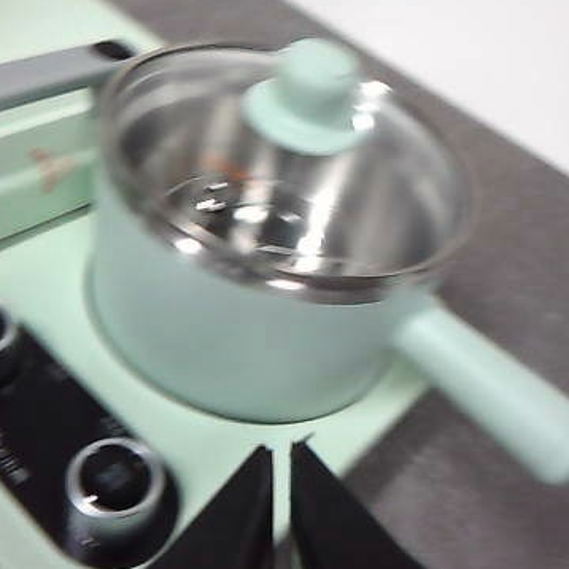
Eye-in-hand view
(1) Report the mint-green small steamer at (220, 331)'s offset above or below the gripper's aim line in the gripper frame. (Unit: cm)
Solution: down by 3.8 centimetres
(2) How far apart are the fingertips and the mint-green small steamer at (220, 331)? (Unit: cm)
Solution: 14.9 centimetres
